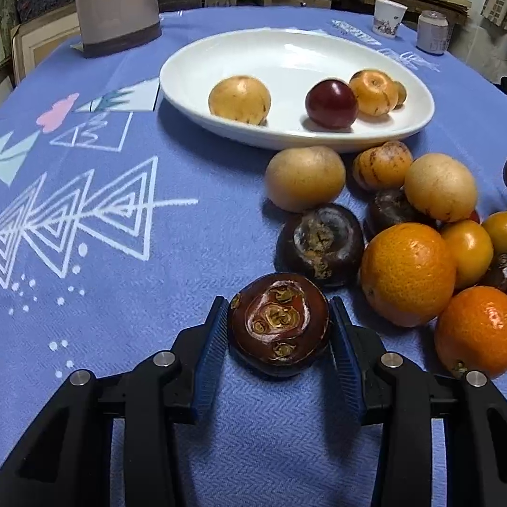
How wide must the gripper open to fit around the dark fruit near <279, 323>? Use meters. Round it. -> 0.04 meters
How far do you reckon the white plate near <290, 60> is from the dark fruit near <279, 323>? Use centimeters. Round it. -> 32 centimeters
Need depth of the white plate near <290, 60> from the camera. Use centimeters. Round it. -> 31 centimeters
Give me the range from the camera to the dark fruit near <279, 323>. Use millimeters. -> 105 millimeters
